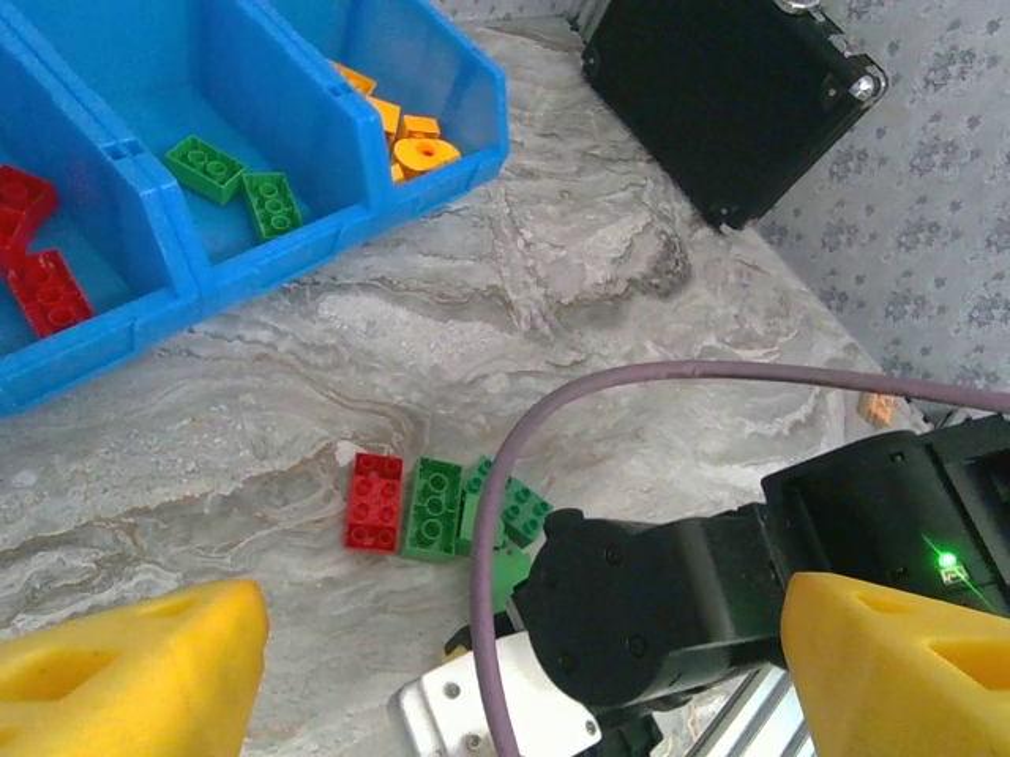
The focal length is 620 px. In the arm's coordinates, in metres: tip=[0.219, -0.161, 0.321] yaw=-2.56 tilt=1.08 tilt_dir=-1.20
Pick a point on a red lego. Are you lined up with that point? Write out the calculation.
Red lego: at (376, 480)
Where the gripper would land if it went straight down: (314, 739)
Offset right in the picture ≈ 0.011 m
Offset up in the picture ≈ 0.146 m
Picture right, in the arm's axes = (cos(yaw), sin(yaw)) = (cos(-2.56), sin(-2.56)) = (-0.836, -0.549)
Picture up, in the arm's axes = (-sin(yaw), cos(yaw)) = (0.549, -0.836)
Move = offset right * picture right + offset up * picture up = 0.011 * (-0.836, -0.549) + 0.146 * (0.549, -0.836) = (0.071, -0.128) m
New position = tip + move = (0.219, -0.161) + (0.071, -0.128) = (0.290, -0.289) m
Distance to move = sqrt(0.071^2 + (-0.128)^2) = 0.146 m
Lined up (within 0.02 m)? 0.146 >= 0.02, so no
